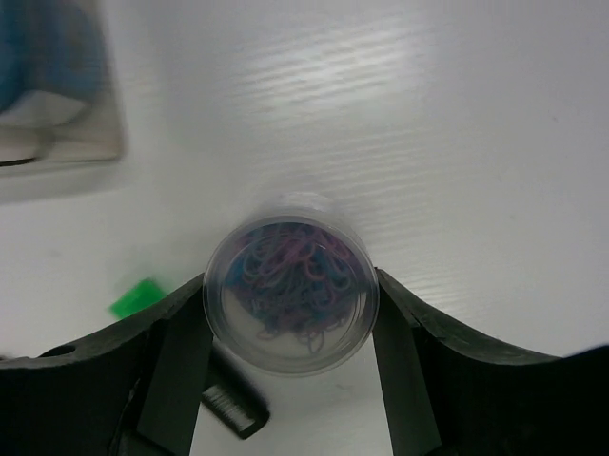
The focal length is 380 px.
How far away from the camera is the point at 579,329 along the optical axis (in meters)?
0.20

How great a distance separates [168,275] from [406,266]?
0.409ft

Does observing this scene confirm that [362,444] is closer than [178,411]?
No

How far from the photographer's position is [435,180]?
0.19m

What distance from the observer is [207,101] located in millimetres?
180

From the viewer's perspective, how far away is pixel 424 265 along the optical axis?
7.70 inches

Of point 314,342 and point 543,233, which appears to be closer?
point 314,342

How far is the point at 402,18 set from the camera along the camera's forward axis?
17.2 cm

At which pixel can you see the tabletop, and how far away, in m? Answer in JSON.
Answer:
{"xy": [428, 142], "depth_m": 0.183}

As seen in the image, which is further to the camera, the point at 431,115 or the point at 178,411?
the point at 431,115

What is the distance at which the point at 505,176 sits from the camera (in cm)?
18.6

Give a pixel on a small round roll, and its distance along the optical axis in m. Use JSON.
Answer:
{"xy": [290, 297], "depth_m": 0.131}

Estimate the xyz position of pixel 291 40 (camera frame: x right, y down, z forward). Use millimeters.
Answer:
(-7, -89, 174)

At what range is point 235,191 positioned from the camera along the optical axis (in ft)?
0.62

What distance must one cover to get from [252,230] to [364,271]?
4.1 centimetres

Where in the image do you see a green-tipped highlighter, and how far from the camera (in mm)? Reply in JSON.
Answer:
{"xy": [144, 297], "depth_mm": 190}

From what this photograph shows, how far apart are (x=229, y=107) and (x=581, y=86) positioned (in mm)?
169

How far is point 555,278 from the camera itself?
197 mm

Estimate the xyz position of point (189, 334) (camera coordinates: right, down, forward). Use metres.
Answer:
(-0.035, 0.031, 0.112)

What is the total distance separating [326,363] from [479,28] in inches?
6.44
